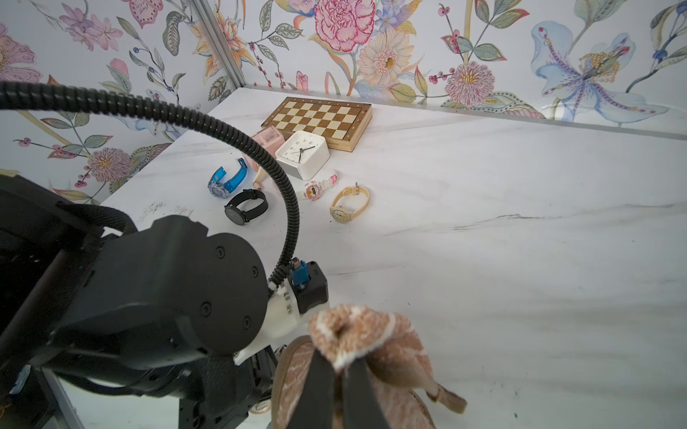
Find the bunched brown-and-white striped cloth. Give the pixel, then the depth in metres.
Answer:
(357, 331), 0.075 metres

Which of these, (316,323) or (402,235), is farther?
(402,235)

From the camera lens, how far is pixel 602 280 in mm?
280

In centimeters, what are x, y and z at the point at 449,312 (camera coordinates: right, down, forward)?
(14.0, 12.2, 29.3)

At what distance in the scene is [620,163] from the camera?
0.36 m

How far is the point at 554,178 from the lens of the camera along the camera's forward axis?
0.37 meters

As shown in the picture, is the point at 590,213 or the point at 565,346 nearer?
the point at 565,346

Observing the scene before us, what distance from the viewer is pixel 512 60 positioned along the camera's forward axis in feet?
1.45

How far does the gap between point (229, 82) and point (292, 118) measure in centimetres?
44.6

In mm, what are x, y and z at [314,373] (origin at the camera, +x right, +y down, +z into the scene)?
(-6, 46, 70)

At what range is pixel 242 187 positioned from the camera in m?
0.51

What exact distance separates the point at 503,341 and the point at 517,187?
0.724 feet

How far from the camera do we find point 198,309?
102 millimetres

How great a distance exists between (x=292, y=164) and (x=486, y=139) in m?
0.37

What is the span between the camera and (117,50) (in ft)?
1.95

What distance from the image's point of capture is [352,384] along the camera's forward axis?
66mm

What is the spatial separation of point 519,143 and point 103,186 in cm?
96.7

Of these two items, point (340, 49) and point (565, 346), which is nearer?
point (565, 346)
